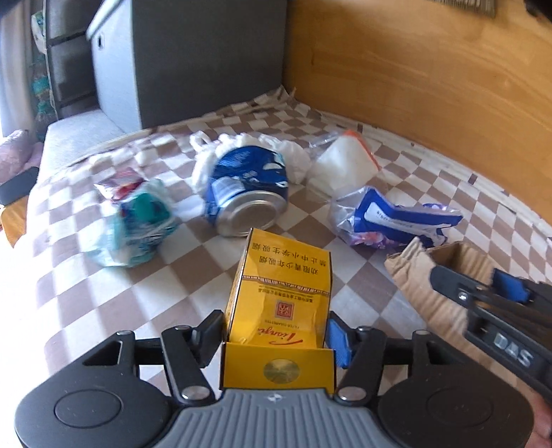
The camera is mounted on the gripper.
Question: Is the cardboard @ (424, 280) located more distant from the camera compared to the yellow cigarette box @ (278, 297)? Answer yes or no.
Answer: Yes.

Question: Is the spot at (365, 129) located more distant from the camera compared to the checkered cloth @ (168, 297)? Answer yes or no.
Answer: Yes.

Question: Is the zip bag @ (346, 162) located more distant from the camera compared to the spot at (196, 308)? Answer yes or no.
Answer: Yes.

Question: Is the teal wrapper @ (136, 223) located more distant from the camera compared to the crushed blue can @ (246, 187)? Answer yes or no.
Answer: No.

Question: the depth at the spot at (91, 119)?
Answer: It's roughly 667 millimeters from the lens.

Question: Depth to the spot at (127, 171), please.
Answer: It's roughly 320 millimeters from the lens.

